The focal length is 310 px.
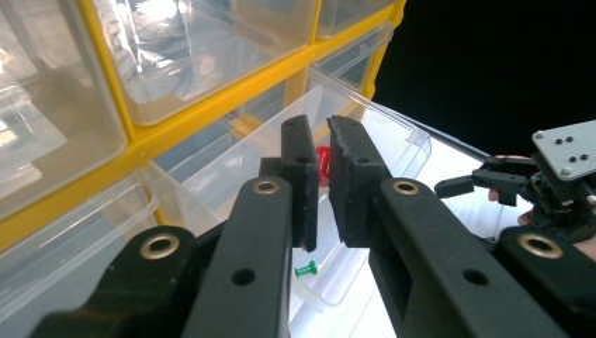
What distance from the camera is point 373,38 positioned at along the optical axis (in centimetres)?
25.2

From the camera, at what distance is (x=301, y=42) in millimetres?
185

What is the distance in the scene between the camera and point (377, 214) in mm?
82

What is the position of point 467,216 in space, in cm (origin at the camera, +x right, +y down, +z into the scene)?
(22.2, 6.1, 39.9)

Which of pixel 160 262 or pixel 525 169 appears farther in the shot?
pixel 525 169

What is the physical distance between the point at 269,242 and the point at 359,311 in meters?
0.276

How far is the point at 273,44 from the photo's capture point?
0.609 ft

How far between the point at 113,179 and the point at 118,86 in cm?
3.6

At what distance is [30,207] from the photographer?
3.68 inches

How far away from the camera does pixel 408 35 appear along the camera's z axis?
0.768m

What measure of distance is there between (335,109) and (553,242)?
15.6 cm

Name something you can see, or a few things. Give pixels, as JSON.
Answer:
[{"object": "red pin", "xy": [324, 164]}, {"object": "pulled-out drawer", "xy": [392, 141]}, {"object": "green pin", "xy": [305, 269]}]

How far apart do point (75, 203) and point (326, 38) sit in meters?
0.163

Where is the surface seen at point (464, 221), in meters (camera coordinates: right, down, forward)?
(0.215, 0.068, 0.393)

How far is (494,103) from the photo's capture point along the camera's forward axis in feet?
2.366

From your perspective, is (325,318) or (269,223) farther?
(325,318)

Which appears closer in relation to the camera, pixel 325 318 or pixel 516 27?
pixel 325 318

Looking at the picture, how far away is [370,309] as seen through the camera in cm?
30.1
